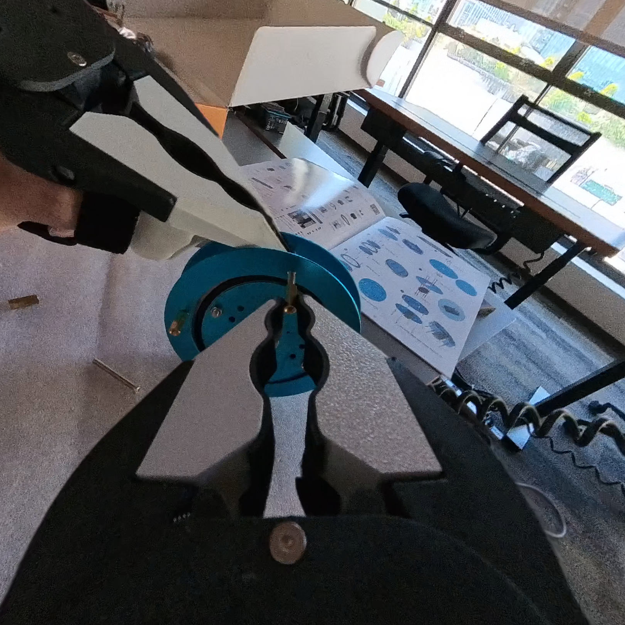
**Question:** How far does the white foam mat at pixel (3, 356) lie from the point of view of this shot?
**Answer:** about 0.174 meters

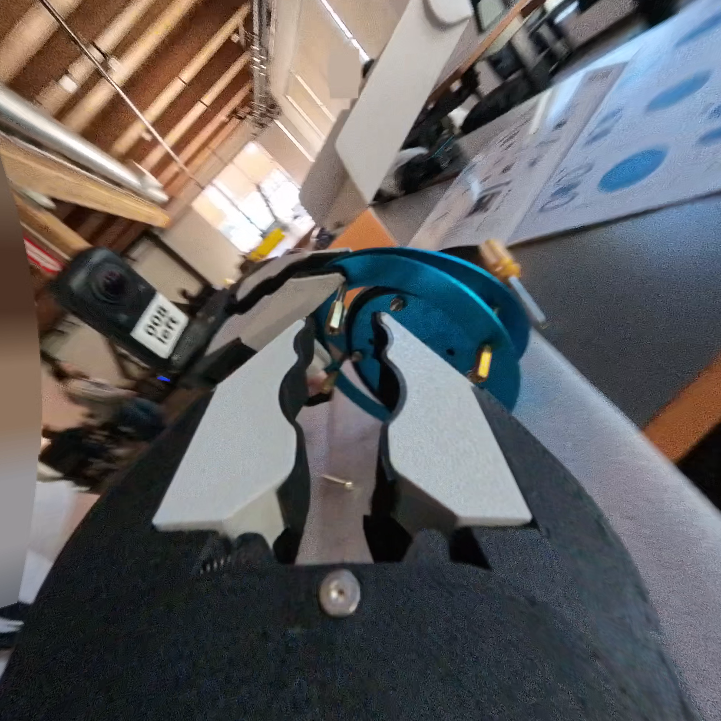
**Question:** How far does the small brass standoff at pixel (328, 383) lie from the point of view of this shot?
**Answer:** about 0.215 meters

